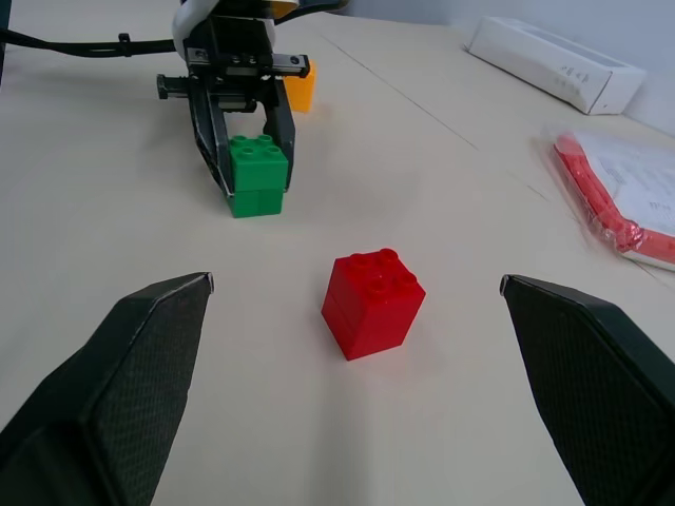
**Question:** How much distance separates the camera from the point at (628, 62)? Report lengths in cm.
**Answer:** 65.3

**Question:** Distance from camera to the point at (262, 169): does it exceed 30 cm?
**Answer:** no

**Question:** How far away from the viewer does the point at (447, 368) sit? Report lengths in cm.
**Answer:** 19.8

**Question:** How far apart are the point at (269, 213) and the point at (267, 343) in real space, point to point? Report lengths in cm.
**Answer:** 9.4

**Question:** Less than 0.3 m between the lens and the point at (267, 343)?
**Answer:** yes

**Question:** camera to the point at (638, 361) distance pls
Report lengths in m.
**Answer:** 0.062

